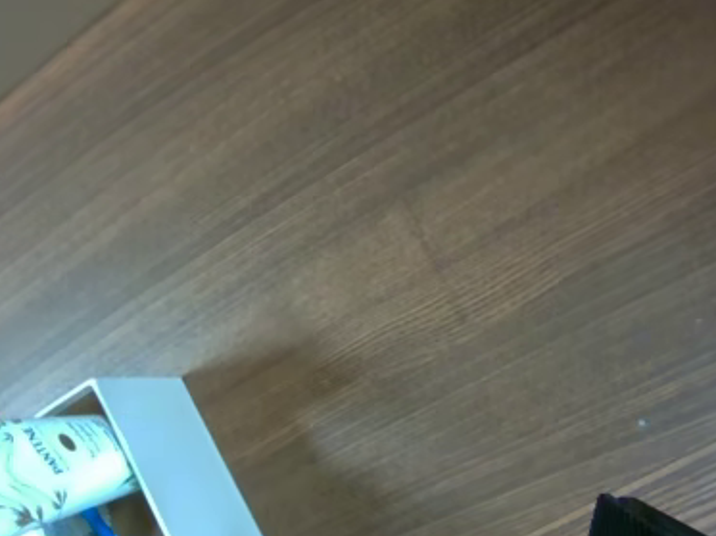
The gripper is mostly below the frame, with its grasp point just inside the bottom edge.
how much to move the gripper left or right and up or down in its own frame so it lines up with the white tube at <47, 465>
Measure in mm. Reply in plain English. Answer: It's 131 millimetres left and 136 millimetres down.
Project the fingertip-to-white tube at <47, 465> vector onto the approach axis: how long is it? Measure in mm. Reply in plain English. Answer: Approximately 174 millimetres.
